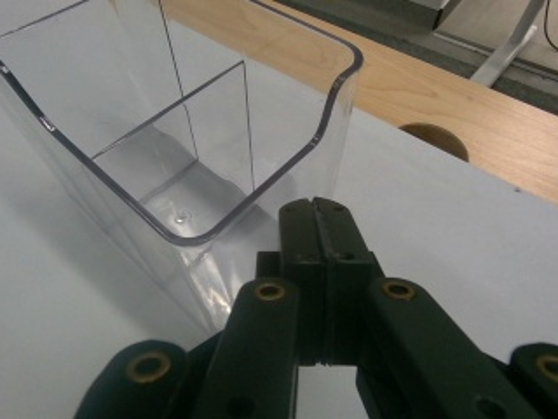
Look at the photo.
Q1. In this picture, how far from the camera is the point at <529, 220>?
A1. The camera is 18.3 cm from the point at <529, 220>.

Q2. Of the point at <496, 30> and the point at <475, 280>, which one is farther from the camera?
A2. My answer is the point at <496, 30>.

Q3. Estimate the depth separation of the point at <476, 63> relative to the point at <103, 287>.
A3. Estimated 117.4 cm.

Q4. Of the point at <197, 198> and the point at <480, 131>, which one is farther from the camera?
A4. My answer is the point at <480, 131>.

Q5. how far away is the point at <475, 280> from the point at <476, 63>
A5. About 143.1 cm apart.

